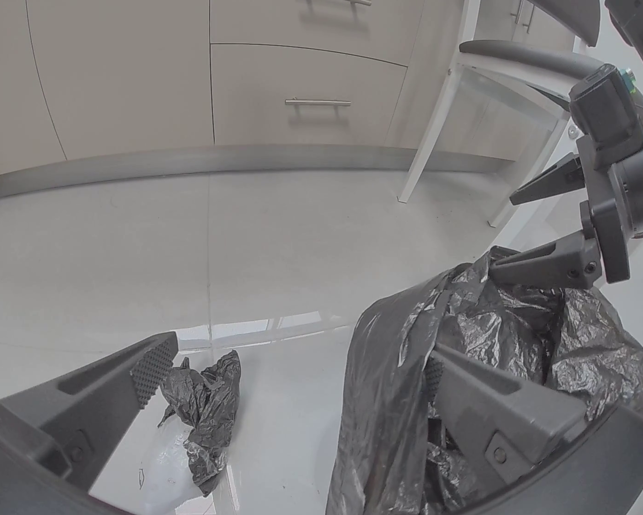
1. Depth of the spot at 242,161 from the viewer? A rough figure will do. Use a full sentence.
The spot at 242,161 appears at a camera distance of 58 centimetres.
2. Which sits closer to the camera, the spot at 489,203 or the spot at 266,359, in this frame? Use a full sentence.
In the depth comparison of the spot at 489,203 and the spot at 266,359, the closer one is the spot at 266,359.
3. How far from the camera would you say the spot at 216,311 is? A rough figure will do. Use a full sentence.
Measured from the camera, the spot at 216,311 is 36 centimetres away.
